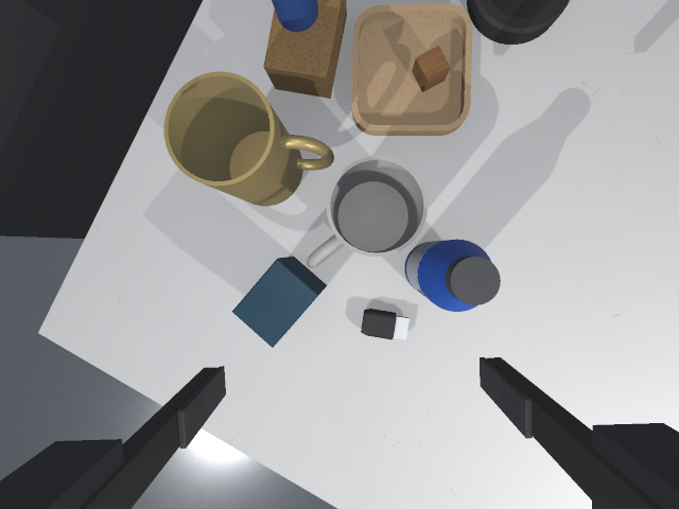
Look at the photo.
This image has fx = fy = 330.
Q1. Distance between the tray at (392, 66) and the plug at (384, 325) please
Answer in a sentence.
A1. The direct distance between the tray at (392, 66) and the plug at (384, 325) works out to 25 cm.

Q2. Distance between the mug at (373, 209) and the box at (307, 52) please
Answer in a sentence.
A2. The direct distance between the mug at (373, 209) and the box at (307, 52) works out to 15 cm.

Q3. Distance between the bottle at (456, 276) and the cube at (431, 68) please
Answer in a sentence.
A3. The direct distance between the bottle at (456, 276) and the cube at (431, 68) works out to 21 cm.

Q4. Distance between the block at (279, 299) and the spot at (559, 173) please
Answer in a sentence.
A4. The direct distance between the block at (279, 299) and the spot at (559, 173) works out to 29 cm.

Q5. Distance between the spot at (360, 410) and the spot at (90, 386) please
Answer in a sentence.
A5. The direct distance between the spot at (360, 410) and the spot at (90, 386) works out to 120 cm.

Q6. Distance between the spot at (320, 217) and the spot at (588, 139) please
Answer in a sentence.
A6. The direct distance between the spot at (320, 217) and the spot at (588, 139) works out to 27 cm.

